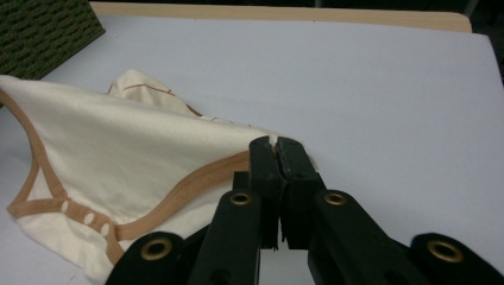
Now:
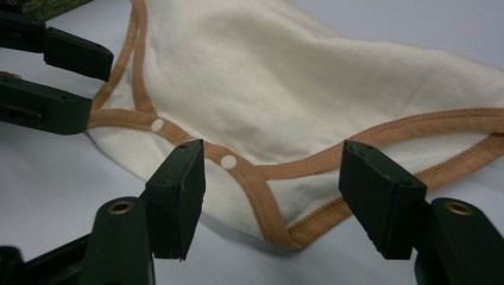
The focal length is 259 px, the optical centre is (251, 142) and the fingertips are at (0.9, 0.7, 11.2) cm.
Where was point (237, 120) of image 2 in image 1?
[111, 189]
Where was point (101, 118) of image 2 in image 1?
[24, 209]
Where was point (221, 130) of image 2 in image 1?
[105, 199]
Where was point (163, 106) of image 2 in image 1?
[70, 187]
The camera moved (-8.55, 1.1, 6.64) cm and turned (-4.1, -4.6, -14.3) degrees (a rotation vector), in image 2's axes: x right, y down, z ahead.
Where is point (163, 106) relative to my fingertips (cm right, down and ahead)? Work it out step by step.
Same point in image 1: (70, 187)
Lens distortion: small
With the camera's turn undone = (70, 187) rotated by (4.1, 4.6, 14.3) degrees = (97, 126)
Parallax in x = 97 - 163 = -66 px
Pixels from centre = 97 - 251 = -154 px
Depth = (focal length · move right - pixels from centre · move ahead) / parallax = (259 · (-8.55) - (-154) · 6.64) / (-66) = (-2214.45 - (-1022.56)) / (-66) = -1191.89 / (-66) = 18.1 cm
Right of the camera = (x - centre x) · depth / focal length = (163 - 251) · 18.1 / 259 = -6.1 cm
Down from the camera = (y - centre y) · depth / focal length = (106 - 142) · 18.1 / 259 = -2.5 cm
From the fingertips = (right, down, depth) - fingertips = (-6.1, -2.5, 18.1) - (0.9, 0.7, 11.2) = (-7.0, -3.2, 6.9) cm
If I closed now, would that point be between the fingertips? no
